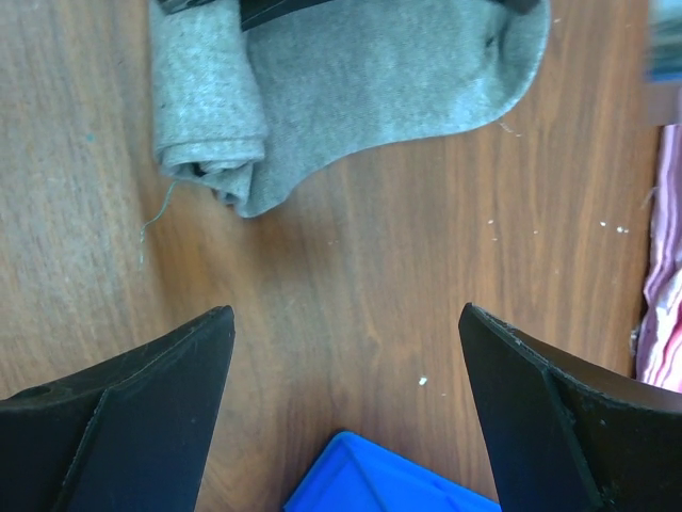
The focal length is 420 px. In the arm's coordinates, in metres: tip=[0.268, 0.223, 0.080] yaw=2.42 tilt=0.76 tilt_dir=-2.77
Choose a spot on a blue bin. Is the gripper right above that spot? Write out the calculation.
Blue bin: pixel (356, 475)
Spot straight below the gripper: (293, 271)
Offset right in the image ≈ 0.022 m
Offset up in the image ≈ -0.103 m
Image right, in the arm's axes = (cos(yaw), sin(yaw)) = (cos(2.42), sin(2.42)) = (-0.751, 0.661)
Image up, in the arm's axes = (-sin(yaw), cos(yaw)) = (-0.661, -0.751)
Move = offset right × image right + offset up × image up = 0.022 × (-0.751, 0.661) + (-0.103) × (-0.661, -0.751) = (0.052, 0.092) m
Target = tip + move = (0.268, 0.223) + (0.052, 0.092) = (0.320, 0.315) m
Length of the move = √(0.052² + 0.092²) = 0.106 m
Lined up (within 0.02 m)? 0.106 ≥ 0.02, so no
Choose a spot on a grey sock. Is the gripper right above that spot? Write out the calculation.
Grey sock: pixel (356, 75)
Spot straight below the gripper: (293, 271)
Offset right in the image ≈ 0.031 m
Offset up in the image ≈ 0.092 m
Image right, in the arm's axes = (cos(yaw), sin(yaw)) = (cos(2.42), sin(2.42)) = (-0.751, 0.661)
Image up, in the arm's axes = (-sin(yaw), cos(yaw)) = (-0.661, -0.751)
Move = offset right × image right + offset up × image up = 0.031 × (-0.751, 0.661) + 0.092 × (-0.661, -0.751) = (-0.084, -0.049) m
Target = tip + move = (0.268, 0.223) + (-0.084, -0.049) = (0.184, 0.174) m
Length of the move = √((-0.084)² + (-0.049)²) = 0.097 m
Lined up (within 0.02 m)? 0.097 ≥ 0.02, so no
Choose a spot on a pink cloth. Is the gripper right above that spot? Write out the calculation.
Pink cloth: pixel (659, 352)
Spot straight below the gripper: (293, 271)
Offset right in the image ≈ 0.278 m
Offset up in the image ≈ -0.086 m
Image right, in the arm's axes = (cos(yaw), sin(yaw)) = (cos(2.42), sin(2.42)) = (-0.751, 0.661)
Image up, in the arm's axes = (-sin(yaw), cos(yaw)) = (-0.661, -0.751)
Move = offset right × image right + offset up × image up = 0.278 × (-0.751, 0.661) + (-0.086) × (-0.661, -0.751) = (-0.152, 0.248) m
Target = tip + move = (0.268, 0.223) + (-0.152, 0.248) = (0.116, 0.471) m
Length of the move = √((-0.152)² + 0.248²) = 0.291 m
Lined up (within 0.02 m)? 0.291 ≥ 0.02, so no
